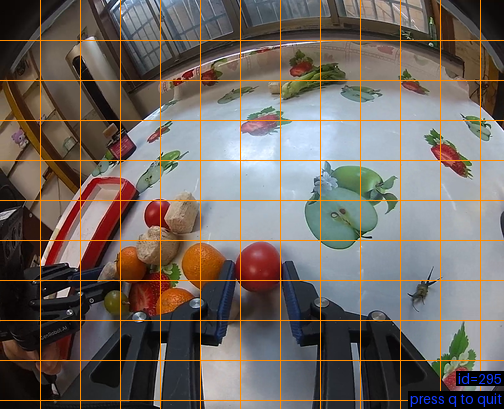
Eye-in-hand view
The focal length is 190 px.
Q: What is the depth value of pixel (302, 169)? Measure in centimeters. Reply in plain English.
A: Approximately 18.3 cm.
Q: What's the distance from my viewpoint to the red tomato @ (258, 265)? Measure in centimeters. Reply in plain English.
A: That's 11.1 cm.
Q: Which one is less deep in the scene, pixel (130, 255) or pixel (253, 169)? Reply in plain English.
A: It's pixel (130, 255).
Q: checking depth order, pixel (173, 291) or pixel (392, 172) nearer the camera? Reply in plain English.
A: That's pixel (173, 291).
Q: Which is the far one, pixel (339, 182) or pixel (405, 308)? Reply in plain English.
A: Pixel (339, 182) is more distant.
